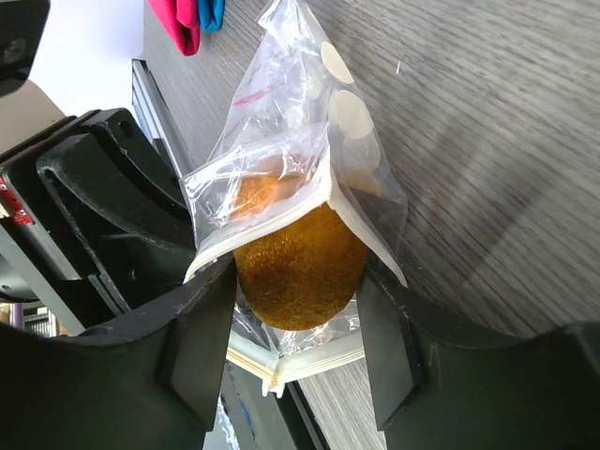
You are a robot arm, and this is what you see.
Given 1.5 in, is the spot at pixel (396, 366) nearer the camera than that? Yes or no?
No
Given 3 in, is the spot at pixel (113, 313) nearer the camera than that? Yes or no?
No
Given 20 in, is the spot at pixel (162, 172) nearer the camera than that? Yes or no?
Yes
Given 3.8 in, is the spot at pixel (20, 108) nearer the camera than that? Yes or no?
No
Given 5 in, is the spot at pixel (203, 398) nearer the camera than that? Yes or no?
Yes
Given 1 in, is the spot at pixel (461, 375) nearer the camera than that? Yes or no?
No
